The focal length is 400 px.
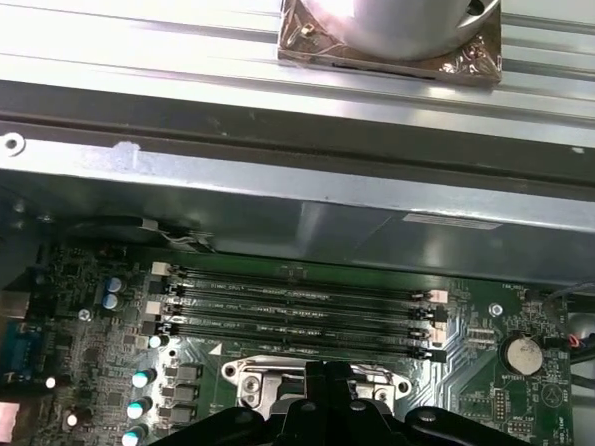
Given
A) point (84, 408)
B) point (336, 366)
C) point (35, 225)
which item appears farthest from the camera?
point (84, 408)

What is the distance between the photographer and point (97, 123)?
0.263 feet

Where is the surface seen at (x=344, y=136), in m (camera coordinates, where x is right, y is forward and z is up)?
(0.010, 0.081, 0.018)

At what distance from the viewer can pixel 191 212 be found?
160mm

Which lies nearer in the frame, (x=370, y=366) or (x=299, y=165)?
(x=299, y=165)

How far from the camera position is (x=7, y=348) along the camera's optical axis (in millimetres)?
199

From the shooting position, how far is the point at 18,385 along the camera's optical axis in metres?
0.20

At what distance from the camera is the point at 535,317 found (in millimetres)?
225

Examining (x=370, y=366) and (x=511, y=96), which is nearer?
(x=370, y=366)

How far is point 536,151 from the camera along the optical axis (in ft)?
0.27

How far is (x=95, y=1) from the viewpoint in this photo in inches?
11.00

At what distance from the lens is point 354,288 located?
0.22 metres

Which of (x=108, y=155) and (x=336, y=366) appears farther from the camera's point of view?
(x=336, y=366)

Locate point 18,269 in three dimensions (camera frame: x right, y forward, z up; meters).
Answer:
(-0.120, 0.169, -0.020)

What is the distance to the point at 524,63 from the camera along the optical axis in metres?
0.29

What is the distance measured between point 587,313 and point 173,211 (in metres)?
0.25

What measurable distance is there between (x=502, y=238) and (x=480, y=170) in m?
0.07

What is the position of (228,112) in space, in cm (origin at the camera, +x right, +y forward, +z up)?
(-1.4, 8.1, 2.2)

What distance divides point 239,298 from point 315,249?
0.06 meters

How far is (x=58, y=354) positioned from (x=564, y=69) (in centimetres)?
38.2

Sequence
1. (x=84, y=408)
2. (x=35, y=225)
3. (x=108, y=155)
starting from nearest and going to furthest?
1. (x=108, y=155)
2. (x=35, y=225)
3. (x=84, y=408)

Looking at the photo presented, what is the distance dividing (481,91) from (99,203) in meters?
0.26

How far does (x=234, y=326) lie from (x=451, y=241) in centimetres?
12.3
